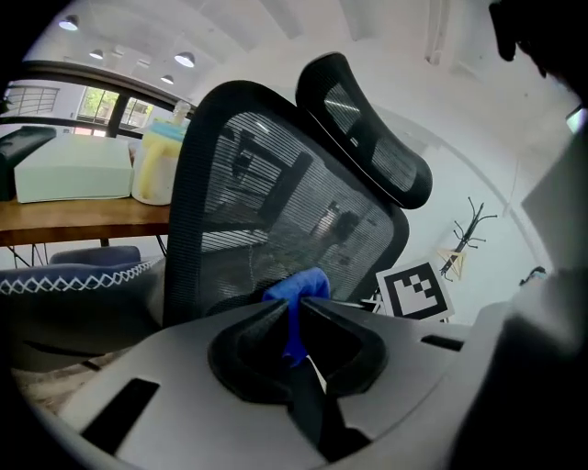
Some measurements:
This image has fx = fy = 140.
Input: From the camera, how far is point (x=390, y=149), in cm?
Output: 22.9
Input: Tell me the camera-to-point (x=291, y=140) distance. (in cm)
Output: 17.7
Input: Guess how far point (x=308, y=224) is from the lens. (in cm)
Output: 22.8
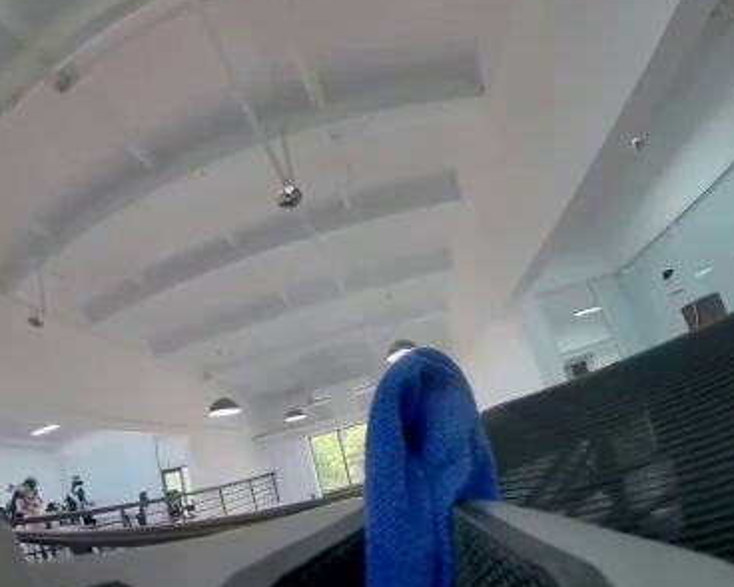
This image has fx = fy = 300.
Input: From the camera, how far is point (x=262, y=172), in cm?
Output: 288.3
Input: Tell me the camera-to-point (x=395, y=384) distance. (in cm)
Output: 9.3
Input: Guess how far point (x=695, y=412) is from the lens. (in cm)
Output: 7.4
